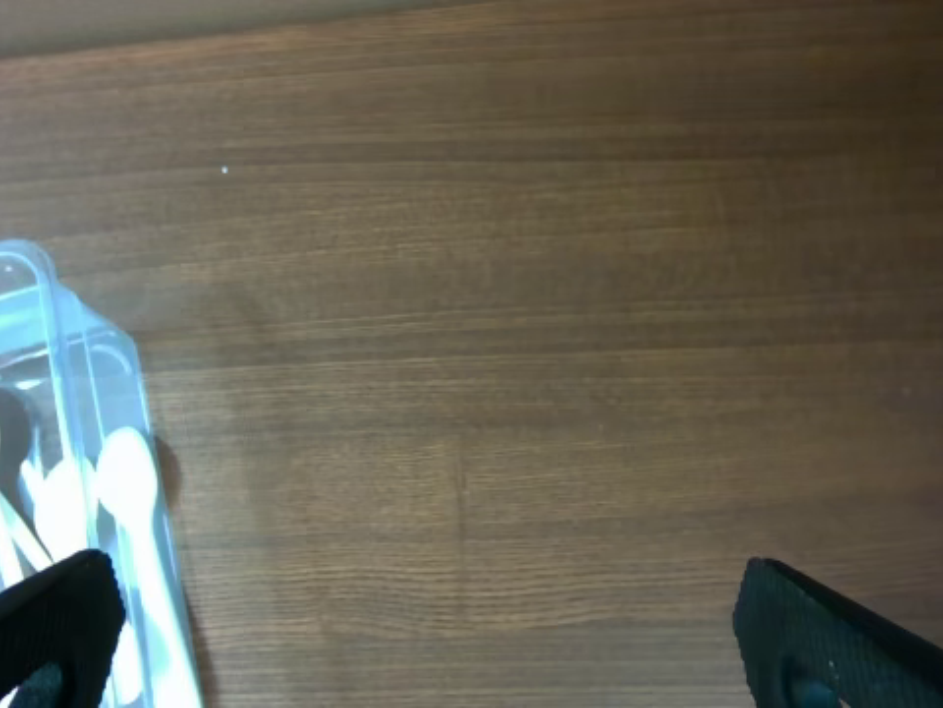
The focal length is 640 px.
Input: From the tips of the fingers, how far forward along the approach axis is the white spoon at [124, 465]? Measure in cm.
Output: 21.7 cm
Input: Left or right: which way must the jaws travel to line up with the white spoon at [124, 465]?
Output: Left
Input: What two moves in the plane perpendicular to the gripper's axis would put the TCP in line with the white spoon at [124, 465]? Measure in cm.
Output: 16.6 cm to the left, 12.9 cm down
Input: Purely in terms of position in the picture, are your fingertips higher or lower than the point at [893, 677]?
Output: Higher
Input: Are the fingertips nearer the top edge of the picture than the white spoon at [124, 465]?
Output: No
